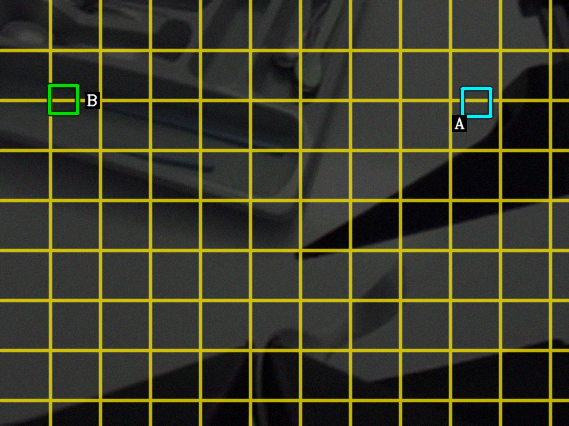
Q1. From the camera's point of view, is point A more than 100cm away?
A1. No.

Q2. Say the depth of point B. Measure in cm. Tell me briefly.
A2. 47.3cm or so.

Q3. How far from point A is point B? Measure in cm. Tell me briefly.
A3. Roughly 37.4cm.

